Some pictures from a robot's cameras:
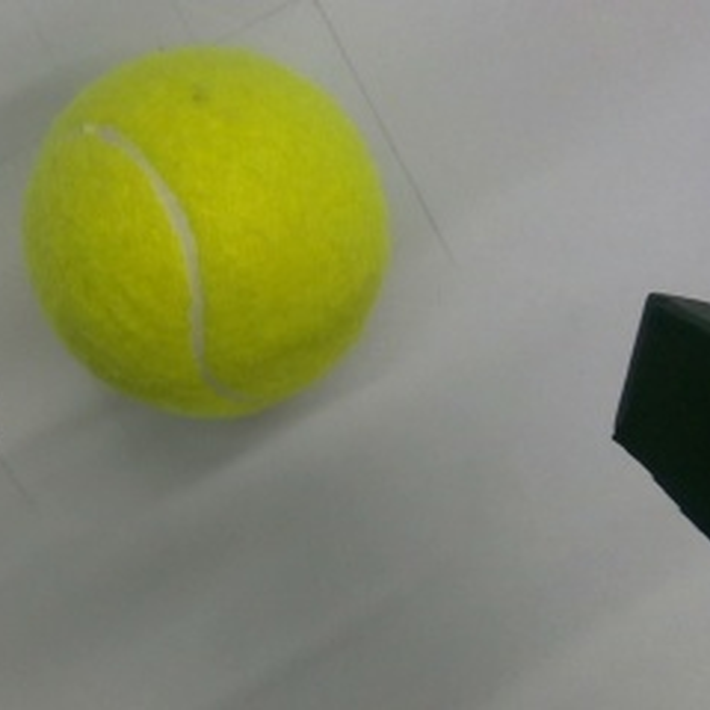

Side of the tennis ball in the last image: left.
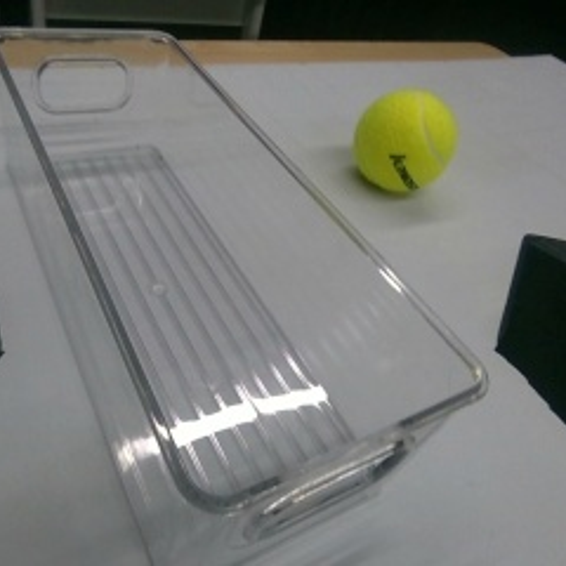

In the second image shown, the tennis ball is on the right.
